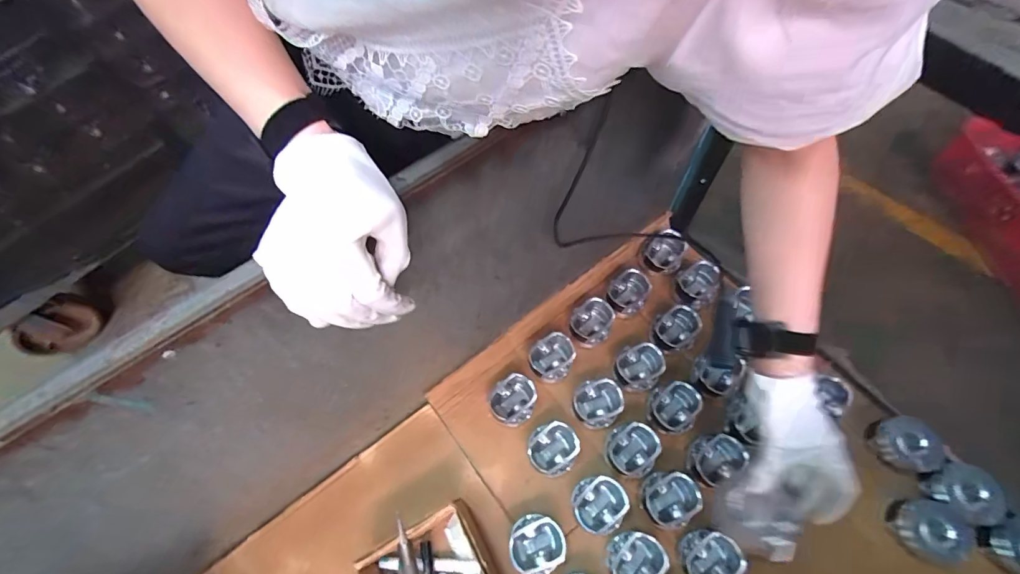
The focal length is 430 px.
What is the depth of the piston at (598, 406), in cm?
70.1
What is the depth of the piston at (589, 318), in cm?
76.2
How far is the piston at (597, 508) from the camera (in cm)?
62.9
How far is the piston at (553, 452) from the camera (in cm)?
66.8
